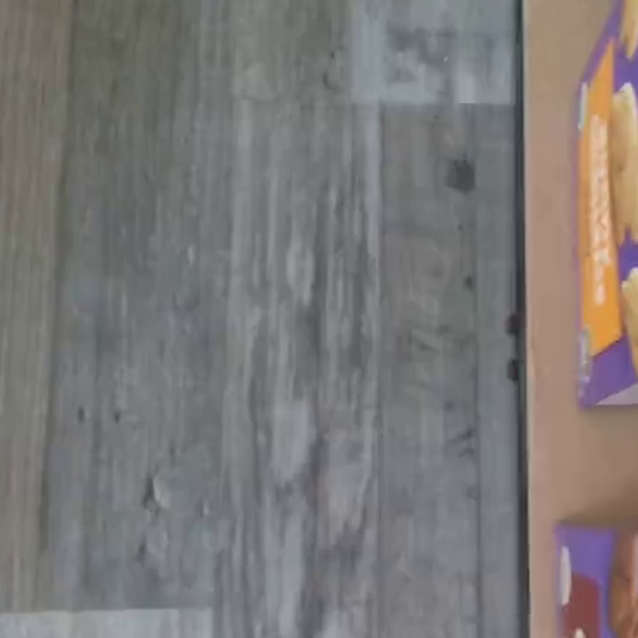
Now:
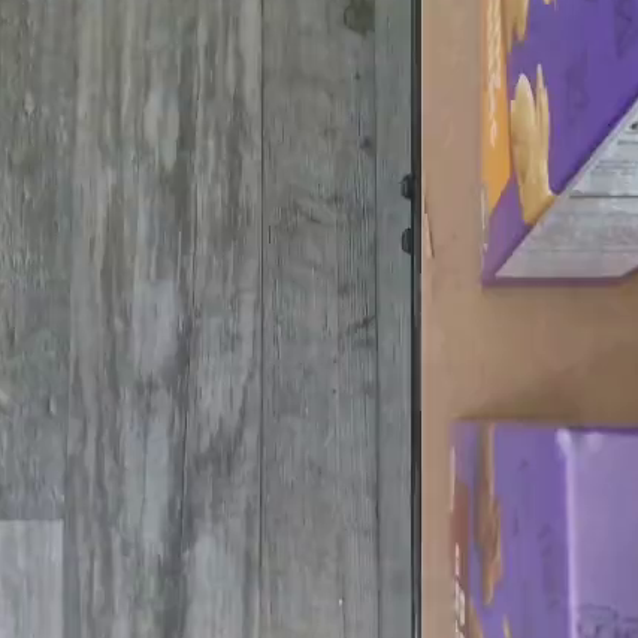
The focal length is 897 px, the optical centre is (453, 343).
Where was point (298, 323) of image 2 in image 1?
[411, 436]
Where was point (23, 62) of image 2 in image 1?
[185, 219]
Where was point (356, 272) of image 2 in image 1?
[460, 392]
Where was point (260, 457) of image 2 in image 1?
[379, 553]
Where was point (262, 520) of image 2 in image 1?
[381, 609]
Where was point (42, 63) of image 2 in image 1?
[201, 220]
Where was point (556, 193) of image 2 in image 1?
out of view
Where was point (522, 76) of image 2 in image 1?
[636, 268]
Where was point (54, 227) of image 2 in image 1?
[210, 356]
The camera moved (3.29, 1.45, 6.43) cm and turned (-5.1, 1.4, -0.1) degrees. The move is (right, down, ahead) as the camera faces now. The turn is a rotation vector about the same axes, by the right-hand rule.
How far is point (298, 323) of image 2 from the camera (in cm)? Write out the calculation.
Match in image 1: (411, 436)
Lens distortion: small
Corrected for the turn = (411, 436) rotated by (5.1, -1.4, 0.1) degrees = (389, 356)
Disparity in x = 389 − 298 = 91 px
Pixels from centre = 389 − 453 = -64 px
Depth = (focal length × move right − pixels from centre × move ahead) ÷ disparity = (897 × 3.29 − (-64) × 6.43) ÷ 91 = (2951.13 − (-411.52)) ÷ 91 = 3362.65 ÷ 91 = 37.0 cm
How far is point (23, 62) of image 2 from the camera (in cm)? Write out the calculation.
Match in image 1: (185, 219)
Lens distortion: small
Corrected for the turn = (185, 219) rotated by (5.1, -1.4, 0.1) degrees = (157, 135)
Disparity in x = 157 − 23 = 134 px
Pixels from centre = 157 − 453 = -296 px
Depth = (focal length × move right − pixels from centre × move ahead) ÷ disparity = (897 × 3.29 − (-296) × 6.43) ÷ 134 = (2951.13 − (-1903.28)) ÷ 134 = 4854.41 ÷ 134 = 36.2 cm
